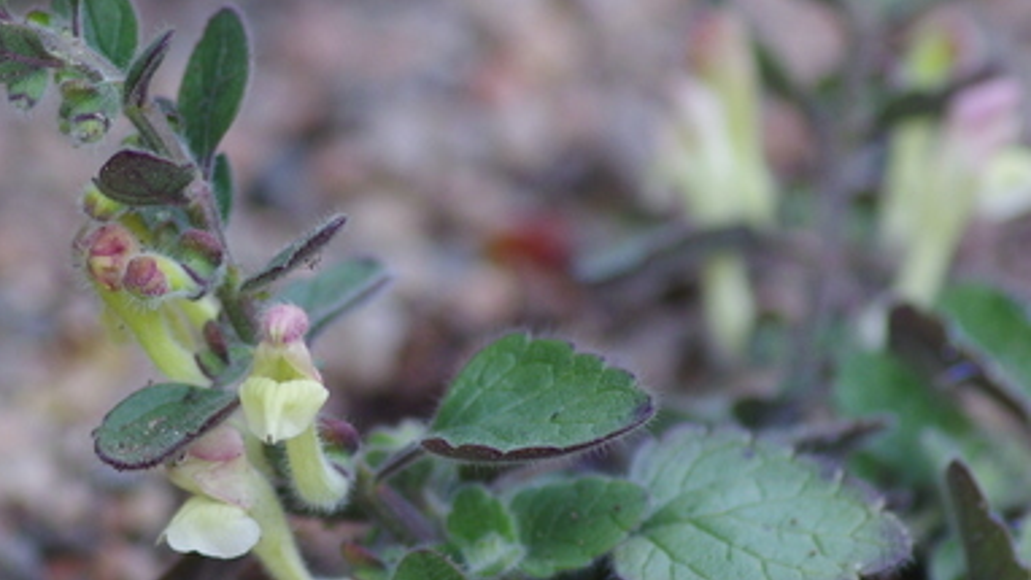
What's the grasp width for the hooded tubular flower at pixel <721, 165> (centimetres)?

Roughly 1.1 cm.

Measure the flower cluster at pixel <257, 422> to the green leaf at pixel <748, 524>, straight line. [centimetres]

It comes to 4.1 cm.

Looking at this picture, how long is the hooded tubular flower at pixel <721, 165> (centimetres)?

Maybe 3.7 cm.

